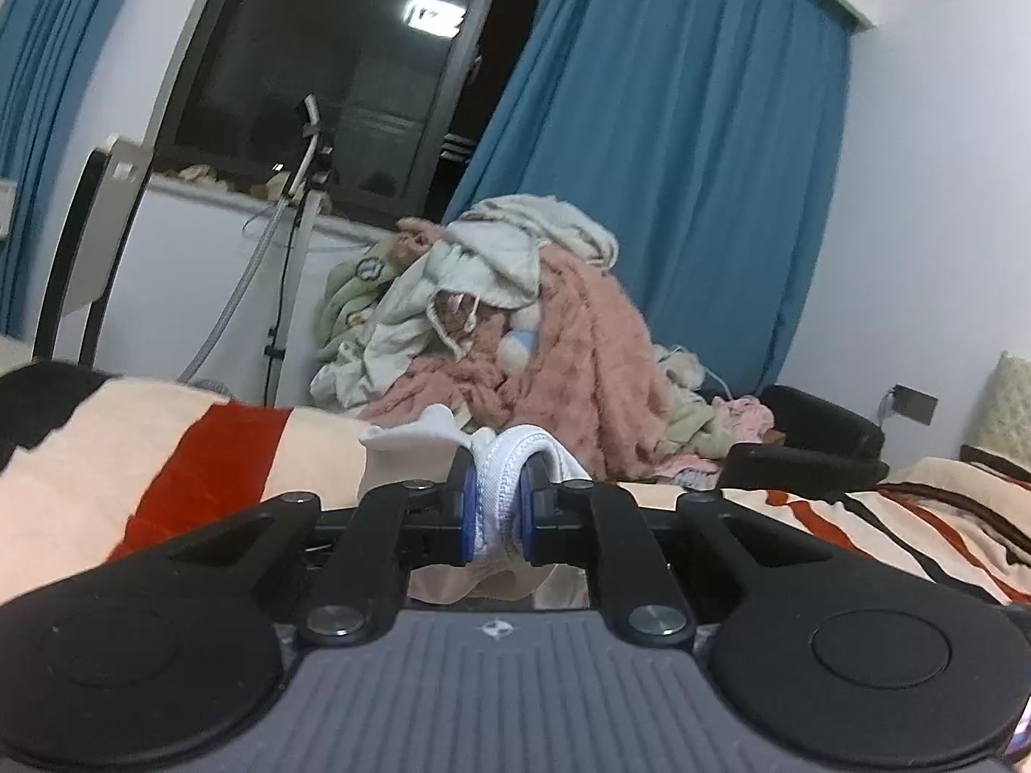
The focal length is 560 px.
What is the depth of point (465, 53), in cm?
168.8
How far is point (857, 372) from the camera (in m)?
1.69
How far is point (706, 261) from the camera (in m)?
1.88
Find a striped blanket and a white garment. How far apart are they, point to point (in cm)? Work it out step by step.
Striped blanket: pixel (134, 464), depth ≈ 37.6 cm
White garment: pixel (545, 217), depth ≈ 138.9 cm
Offset in the image plane ≈ 57.6 cm
Depth offset = 138.9 - 37.6 = 101.3 cm
Distance = √(offset in the image plane² + depth offset²) = √(57.6² + 101.3²) = 116.5 cm
